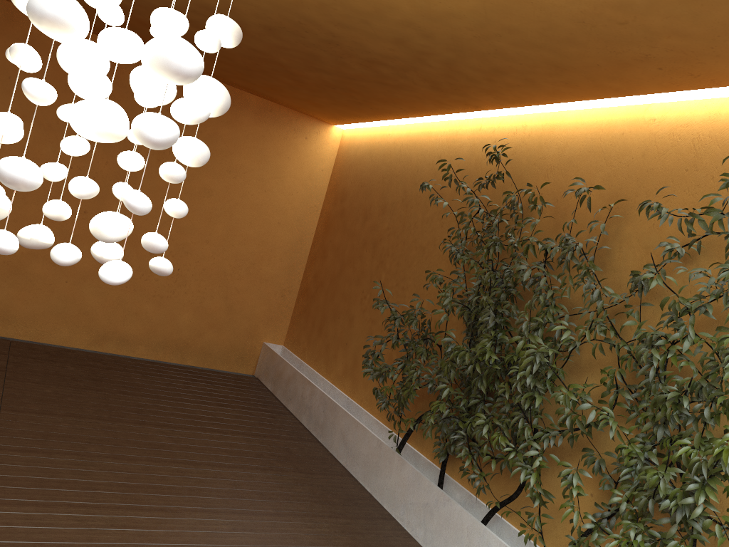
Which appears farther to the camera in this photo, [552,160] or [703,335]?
[552,160]

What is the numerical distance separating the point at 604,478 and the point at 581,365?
652 mm

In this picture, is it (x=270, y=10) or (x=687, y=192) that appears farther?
(x=270, y=10)

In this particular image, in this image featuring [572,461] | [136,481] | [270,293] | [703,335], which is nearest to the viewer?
[703,335]

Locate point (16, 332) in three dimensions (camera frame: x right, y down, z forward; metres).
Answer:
(-3.35, 0.57, 6.08)

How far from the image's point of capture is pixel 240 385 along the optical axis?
6628mm

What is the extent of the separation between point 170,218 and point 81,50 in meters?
4.77

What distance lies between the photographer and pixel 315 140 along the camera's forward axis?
23.4 ft

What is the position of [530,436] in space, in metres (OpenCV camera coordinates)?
(0.94, 0.92, 3.56)

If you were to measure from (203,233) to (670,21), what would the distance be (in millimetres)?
5127

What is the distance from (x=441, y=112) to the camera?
5.20 metres

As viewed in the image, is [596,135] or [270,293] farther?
[270,293]

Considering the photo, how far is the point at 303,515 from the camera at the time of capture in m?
4.03

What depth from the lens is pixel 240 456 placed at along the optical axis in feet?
15.4

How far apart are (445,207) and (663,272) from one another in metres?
2.24

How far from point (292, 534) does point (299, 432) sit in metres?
1.91

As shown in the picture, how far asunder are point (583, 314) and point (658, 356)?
2.08 ft

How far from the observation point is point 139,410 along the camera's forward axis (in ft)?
16.6

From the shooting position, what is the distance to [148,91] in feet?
6.14

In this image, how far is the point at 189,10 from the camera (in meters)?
4.34

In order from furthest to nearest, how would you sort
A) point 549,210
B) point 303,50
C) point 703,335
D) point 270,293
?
1. point 270,293
2. point 303,50
3. point 549,210
4. point 703,335

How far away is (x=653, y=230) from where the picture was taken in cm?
341

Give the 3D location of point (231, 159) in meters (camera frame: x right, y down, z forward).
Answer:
(-1.42, -1.21, 6.73)
